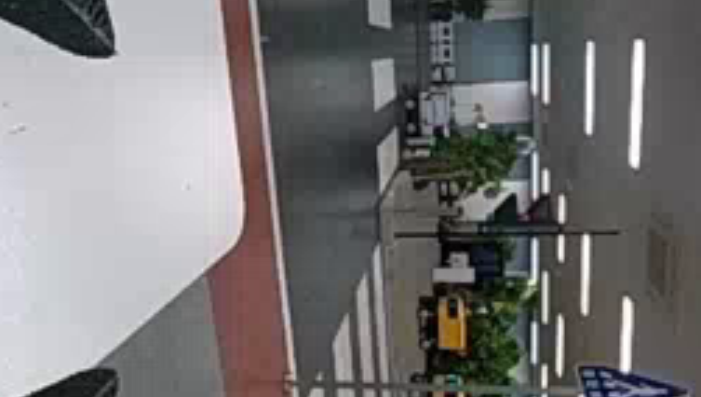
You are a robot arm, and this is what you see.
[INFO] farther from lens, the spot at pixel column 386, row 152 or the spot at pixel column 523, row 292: The spot at pixel column 523, row 292
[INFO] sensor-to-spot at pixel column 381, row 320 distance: 6.5 m
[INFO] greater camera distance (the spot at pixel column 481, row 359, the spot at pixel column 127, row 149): The spot at pixel column 481, row 359
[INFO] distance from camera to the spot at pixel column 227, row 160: 0.5 m
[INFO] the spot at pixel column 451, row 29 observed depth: 13.1 m
